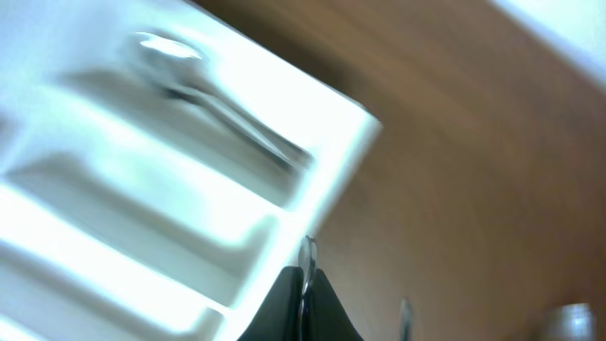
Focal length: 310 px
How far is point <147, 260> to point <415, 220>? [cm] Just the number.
28.2
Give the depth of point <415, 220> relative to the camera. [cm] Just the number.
33.0
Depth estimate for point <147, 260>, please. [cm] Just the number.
30.9
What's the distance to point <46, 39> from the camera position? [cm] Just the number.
30.6
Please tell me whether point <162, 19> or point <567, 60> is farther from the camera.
point <567, 60>
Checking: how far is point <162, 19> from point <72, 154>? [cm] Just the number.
16.5
